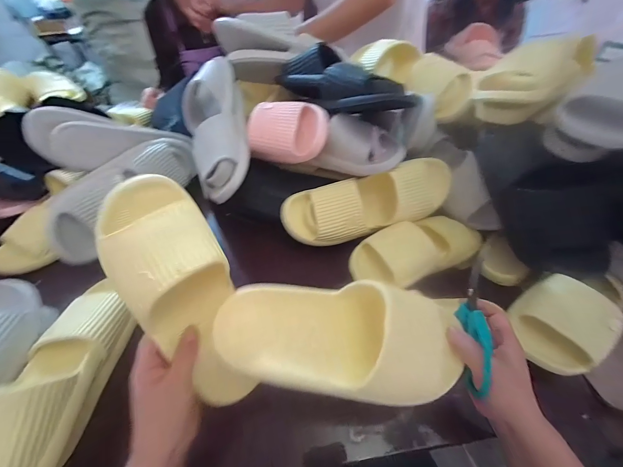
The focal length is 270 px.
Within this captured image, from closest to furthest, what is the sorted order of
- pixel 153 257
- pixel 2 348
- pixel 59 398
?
pixel 153 257 → pixel 59 398 → pixel 2 348

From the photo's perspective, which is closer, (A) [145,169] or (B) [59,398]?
(B) [59,398]

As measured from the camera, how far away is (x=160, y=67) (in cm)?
94.1

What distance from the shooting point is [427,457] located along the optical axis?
1.662ft

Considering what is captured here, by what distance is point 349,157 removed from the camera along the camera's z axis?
447 millimetres

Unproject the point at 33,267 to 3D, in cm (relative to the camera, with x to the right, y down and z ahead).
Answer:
(-50.8, 6.1, 48.7)

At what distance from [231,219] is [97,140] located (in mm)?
283

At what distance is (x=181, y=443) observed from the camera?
0.250 metres

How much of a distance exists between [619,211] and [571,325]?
0.167 meters

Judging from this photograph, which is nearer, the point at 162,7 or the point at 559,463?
the point at 559,463

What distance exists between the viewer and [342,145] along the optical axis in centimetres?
44.0

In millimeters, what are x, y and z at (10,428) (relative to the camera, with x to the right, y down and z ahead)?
(-283, 184, 251)

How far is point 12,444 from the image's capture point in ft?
0.817

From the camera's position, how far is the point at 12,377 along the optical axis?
0.333 m

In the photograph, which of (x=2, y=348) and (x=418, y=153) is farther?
(x=418, y=153)

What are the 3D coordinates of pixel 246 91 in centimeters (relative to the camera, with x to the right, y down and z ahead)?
(-14.6, -31.6, 59.5)

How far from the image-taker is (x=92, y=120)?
0.497m

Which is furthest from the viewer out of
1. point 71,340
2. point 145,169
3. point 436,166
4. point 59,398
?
point 145,169

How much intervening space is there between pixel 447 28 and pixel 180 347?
1451mm

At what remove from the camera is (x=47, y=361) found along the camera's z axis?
13.60 inches

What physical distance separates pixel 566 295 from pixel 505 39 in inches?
50.68

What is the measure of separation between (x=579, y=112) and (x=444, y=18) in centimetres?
104.8

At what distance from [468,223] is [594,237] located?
16.5 centimetres
